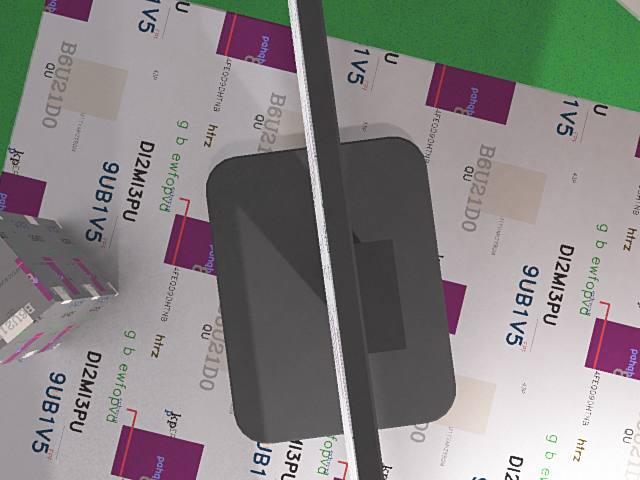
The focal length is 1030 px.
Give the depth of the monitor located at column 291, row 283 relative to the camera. approximately 78 cm
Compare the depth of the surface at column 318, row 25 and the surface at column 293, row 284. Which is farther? the surface at column 293, row 284
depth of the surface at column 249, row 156 approximately 78 cm
